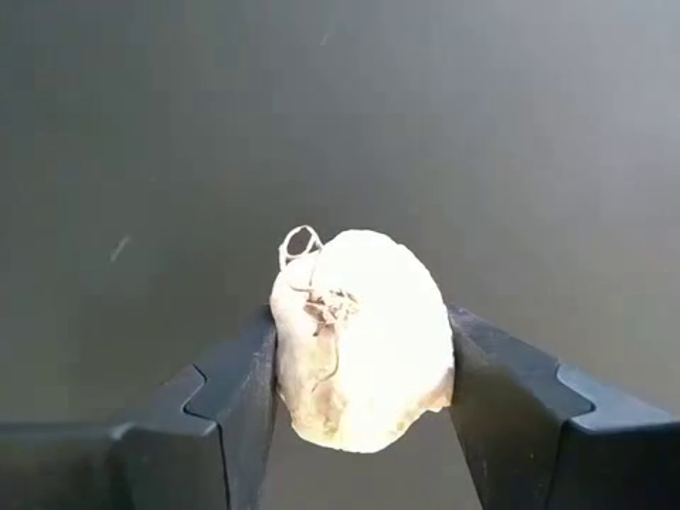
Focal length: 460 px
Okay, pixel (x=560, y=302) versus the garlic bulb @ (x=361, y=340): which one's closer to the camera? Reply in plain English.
Of the garlic bulb @ (x=361, y=340) and pixel (x=560, y=302), the one nearer the lens is the garlic bulb @ (x=361, y=340).
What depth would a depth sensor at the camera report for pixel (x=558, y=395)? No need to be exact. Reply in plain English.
The z-distance from the camera to pixel (x=558, y=395) is 0.06 m.
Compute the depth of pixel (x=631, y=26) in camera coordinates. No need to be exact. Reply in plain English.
Pixel (x=631, y=26) sits 0.21 m from the camera.
